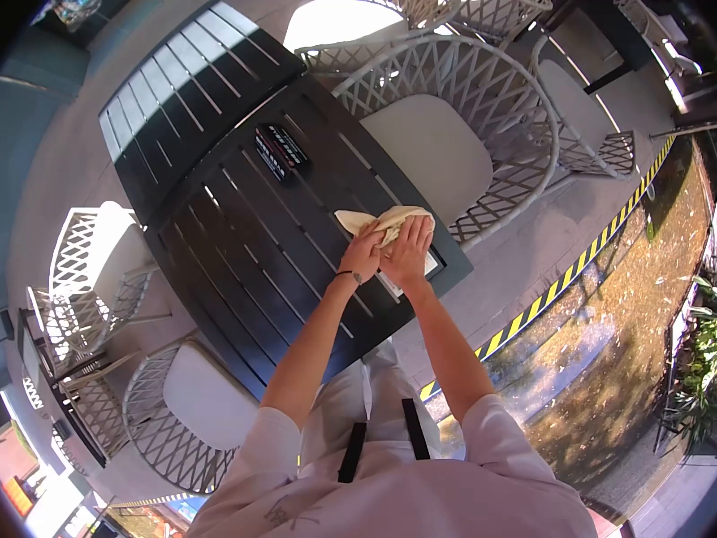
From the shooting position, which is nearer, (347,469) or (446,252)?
(347,469)

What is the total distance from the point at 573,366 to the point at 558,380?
0.517 ft

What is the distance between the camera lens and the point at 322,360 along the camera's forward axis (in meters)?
0.397

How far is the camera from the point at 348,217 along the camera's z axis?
0.610 metres

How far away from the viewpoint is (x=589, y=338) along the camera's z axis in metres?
1.477

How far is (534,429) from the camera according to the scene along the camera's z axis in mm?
1543

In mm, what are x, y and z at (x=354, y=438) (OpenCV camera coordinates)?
(-11, 372, 521)

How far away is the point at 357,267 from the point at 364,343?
24.0cm

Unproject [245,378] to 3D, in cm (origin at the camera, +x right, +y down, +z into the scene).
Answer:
(-32.4, 31.0, 69.2)

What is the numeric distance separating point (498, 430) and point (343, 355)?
430 mm

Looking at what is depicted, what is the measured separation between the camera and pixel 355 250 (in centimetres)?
50.6

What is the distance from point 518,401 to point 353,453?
5.376 ft

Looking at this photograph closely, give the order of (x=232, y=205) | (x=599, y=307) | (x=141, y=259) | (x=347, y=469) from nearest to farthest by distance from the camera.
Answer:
1. (x=347, y=469)
2. (x=232, y=205)
3. (x=141, y=259)
4. (x=599, y=307)

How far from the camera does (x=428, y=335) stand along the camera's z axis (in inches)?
17.69

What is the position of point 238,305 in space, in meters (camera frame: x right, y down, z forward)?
(-0.300, 0.088, 0.635)

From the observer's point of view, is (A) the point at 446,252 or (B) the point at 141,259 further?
(B) the point at 141,259

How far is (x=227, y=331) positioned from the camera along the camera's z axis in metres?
0.649

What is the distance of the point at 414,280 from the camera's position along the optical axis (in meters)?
0.509

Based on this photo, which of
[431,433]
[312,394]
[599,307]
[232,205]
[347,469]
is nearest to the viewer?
[312,394]

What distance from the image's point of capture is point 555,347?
4.962 feet

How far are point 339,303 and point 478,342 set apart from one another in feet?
3.910

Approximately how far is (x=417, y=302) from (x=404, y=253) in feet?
0.366

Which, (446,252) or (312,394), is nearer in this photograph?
(312,394)
